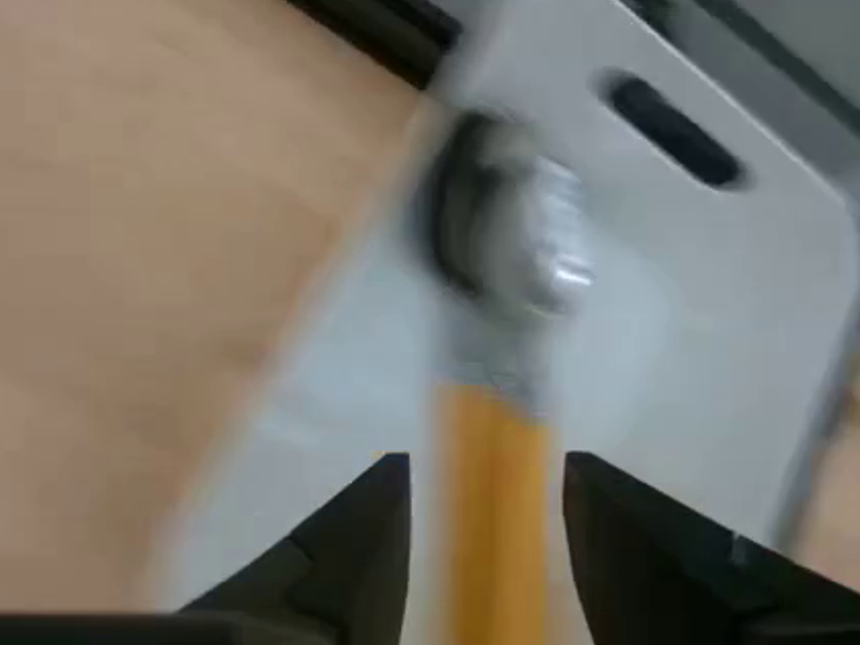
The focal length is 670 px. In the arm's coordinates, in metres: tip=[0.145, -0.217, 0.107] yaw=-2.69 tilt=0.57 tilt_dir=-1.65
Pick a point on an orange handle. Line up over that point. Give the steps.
Orange handle: pixel (494, 484)
Spot straight below the gripper: (342, 458)
Error right in the image ~ 0.054 m
Error up in the image ~ -0.008 m
Image right, in the arm's axes = (cos(yaw), sin(yaw)) = (cos(-2.69), sin(-2.69)) = (-0.900, -0.436)
Image up, in the arm's axes = (-sin(yaw), cos(yaw)) = (0.436, -0.900)
Move = error right * image right + error up * image up = 0.054 * (-0.900, -0.436) + (-0.008) * (0.436, -0.900) = (-0.052, -0.016) m
Target = tip + move = (0.145, -0.217) + (-0.052, -0.016) = (0.093, -0.233) m
Distance to move = sqrt((-0.052)**2 + (-0.016)**2) = 0.054 m
Lined up to begin with (within 0.02 m)? 0.054 >= 0.02, so no
